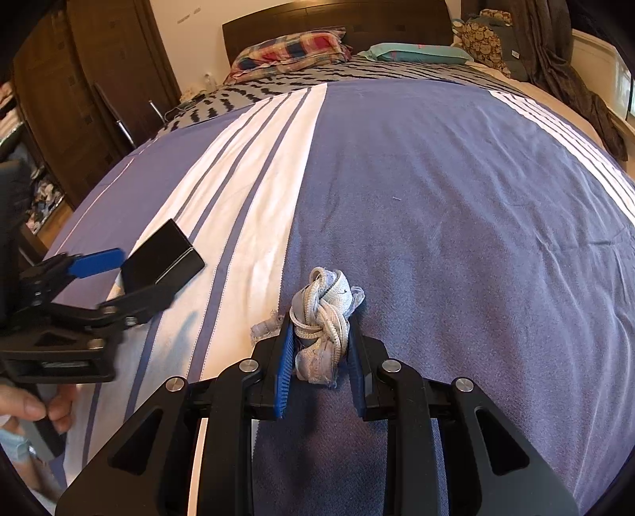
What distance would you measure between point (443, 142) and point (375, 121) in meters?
0.103

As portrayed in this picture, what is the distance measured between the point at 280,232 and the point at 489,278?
5.67 inches

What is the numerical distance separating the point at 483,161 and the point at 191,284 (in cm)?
29.8

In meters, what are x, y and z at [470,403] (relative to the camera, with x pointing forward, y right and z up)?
(0.052, 0.044, -0.041)

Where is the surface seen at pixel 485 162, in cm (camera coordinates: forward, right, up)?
(19.8, 17.7, 10.5)

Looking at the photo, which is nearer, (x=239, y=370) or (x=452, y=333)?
(x=239, y=370)

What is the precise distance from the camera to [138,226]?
255mm

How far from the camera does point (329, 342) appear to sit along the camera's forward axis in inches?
3.86

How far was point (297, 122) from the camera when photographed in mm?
340

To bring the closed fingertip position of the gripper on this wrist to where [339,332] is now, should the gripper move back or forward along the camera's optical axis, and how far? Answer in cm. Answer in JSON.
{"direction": "back", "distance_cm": 3.0}

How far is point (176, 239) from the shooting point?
17.1cm

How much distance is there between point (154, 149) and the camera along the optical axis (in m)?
0.524

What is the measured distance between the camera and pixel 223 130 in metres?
0.425

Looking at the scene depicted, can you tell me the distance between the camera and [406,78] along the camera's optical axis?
52.4 centimetres

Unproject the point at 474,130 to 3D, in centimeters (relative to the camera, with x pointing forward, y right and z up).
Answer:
(25.1, 21.6, 18.1)

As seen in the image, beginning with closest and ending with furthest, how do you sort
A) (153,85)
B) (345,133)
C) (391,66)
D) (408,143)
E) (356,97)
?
1. (408,143)
2. (345,133)
3. (356,97)
4. (391,66)
5. (153,85)

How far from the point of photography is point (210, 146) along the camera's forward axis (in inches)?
14.74

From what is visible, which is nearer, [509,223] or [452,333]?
[452,333]

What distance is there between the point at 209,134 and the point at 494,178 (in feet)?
1.693

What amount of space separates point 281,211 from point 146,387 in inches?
6.59

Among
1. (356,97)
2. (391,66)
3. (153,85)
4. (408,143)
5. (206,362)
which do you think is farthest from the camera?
(153,85)

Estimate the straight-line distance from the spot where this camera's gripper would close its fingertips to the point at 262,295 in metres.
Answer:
0.041

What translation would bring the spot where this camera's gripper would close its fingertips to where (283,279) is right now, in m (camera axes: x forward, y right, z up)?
(0.020, -0.022, 0.026)

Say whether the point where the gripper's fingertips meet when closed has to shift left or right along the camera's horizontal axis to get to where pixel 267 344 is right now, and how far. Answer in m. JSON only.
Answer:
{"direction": "left", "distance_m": 0.020}

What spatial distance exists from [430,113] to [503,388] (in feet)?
1.212

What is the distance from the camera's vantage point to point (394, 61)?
82.0cm

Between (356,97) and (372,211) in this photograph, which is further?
(356,97)
